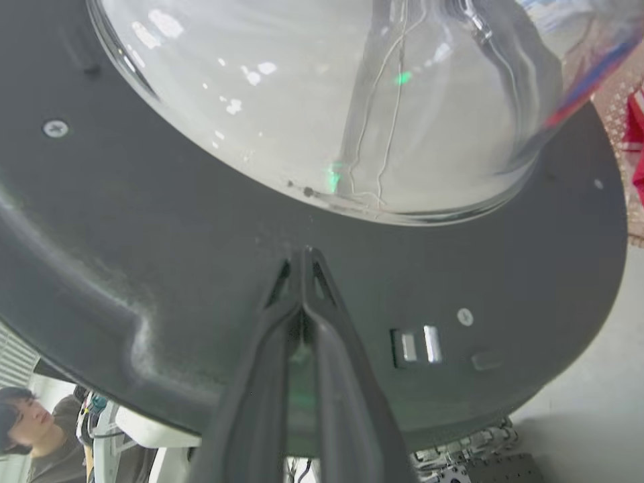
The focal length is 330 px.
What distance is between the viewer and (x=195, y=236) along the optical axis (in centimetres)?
12.7

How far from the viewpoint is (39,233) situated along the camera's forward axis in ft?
0.34

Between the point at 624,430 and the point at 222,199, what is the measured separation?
0.60 meters

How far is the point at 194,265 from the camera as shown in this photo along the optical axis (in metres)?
0.12

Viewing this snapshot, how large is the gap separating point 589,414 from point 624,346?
11.3 cm

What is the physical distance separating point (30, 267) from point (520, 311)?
8.10 inches

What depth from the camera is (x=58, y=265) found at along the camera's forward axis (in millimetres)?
104

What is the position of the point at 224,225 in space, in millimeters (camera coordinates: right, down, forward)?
(-40, -7, 134)

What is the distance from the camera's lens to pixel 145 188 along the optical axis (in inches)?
5.05

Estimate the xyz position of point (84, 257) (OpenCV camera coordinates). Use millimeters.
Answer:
(-83, 5, 108)

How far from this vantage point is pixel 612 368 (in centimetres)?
47.7

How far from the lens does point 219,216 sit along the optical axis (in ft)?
0.44

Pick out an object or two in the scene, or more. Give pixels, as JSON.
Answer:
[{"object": "person", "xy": [14, 422]}, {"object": "glass bowl", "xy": [338, 100]}]

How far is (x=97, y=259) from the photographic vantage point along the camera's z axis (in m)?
0.11

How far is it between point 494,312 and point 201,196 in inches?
5.69
